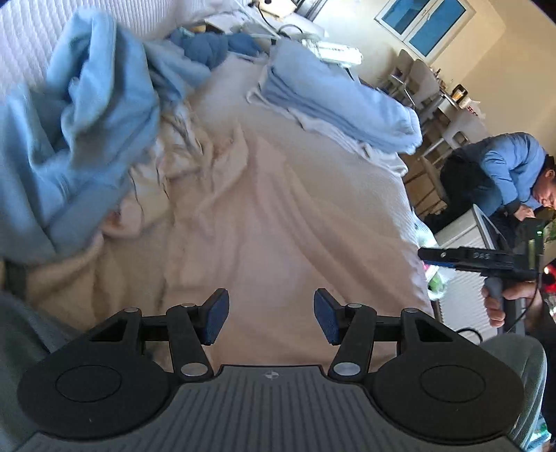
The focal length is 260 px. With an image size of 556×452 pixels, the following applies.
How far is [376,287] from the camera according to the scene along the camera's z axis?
284 millimetres

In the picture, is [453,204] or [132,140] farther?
[453,204]

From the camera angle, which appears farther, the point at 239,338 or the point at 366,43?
the point at 366,43

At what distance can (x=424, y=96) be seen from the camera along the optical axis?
80.92 inches

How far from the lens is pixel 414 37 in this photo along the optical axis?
94.03 inches

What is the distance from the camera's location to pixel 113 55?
12.7 centimetres

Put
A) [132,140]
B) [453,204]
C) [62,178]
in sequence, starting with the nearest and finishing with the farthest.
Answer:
[62,178] < [132,140] < [453,204]

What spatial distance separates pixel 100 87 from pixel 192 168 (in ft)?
0.479

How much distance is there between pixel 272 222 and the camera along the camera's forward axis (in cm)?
26.6

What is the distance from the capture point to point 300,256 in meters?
0.264

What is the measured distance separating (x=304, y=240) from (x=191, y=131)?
171 mm

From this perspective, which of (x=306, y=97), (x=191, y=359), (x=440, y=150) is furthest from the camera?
(x=440, y=150)

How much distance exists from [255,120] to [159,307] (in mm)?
292

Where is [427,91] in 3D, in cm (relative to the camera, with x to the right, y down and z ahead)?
(160.4, -144.1, 199.7)

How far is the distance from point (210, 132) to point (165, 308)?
0.227 metres

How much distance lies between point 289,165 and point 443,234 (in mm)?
772

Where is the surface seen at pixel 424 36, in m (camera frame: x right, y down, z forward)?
(2.144, -2.733, 2.331)

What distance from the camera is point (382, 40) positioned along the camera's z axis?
8.186ft

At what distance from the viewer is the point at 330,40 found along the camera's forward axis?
2632 millimetres

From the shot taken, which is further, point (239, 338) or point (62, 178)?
point (239, 338)

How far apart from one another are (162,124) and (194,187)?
0.078 meters

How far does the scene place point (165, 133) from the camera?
0.243 metres

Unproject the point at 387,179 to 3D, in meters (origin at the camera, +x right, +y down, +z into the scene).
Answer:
(0.224, -0.102, 0.451)
